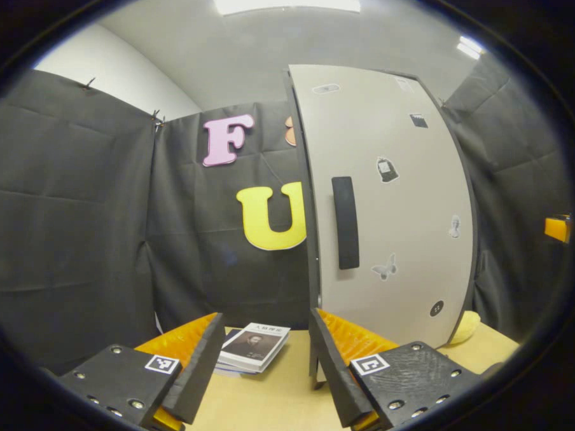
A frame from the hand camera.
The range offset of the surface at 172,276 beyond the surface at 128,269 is 0.04m.
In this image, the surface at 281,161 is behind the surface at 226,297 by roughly 0.04m.
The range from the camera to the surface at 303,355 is 0.17m.
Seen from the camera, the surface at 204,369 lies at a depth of 0.06m.
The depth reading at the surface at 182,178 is 0.28m.
